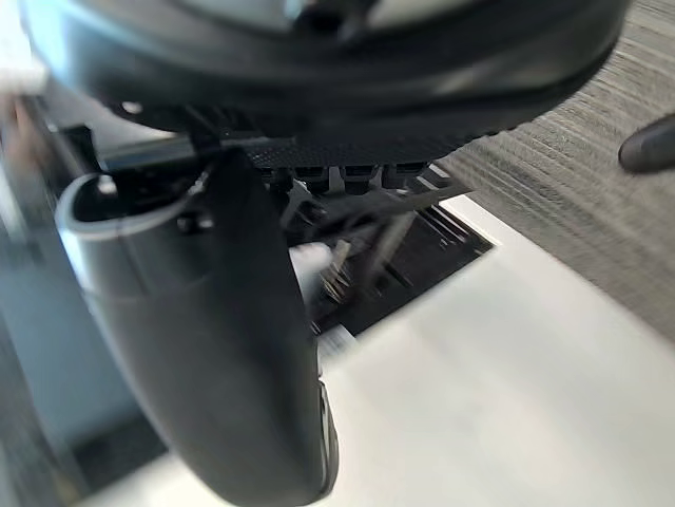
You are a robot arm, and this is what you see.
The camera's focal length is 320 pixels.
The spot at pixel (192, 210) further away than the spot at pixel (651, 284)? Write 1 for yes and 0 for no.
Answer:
0
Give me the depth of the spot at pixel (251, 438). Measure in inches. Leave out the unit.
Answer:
2.6
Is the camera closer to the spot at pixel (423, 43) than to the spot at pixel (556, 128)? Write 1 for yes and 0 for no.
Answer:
1
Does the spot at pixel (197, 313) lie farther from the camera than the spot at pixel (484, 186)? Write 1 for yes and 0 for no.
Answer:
0
